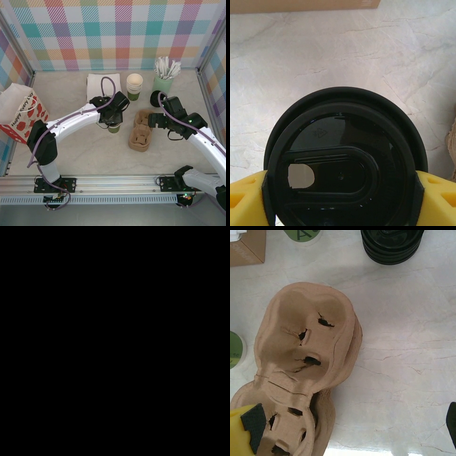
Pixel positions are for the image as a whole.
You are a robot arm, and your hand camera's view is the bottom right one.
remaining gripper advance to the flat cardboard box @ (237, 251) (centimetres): 25
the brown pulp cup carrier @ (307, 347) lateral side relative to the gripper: left
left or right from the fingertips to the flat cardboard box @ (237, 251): left
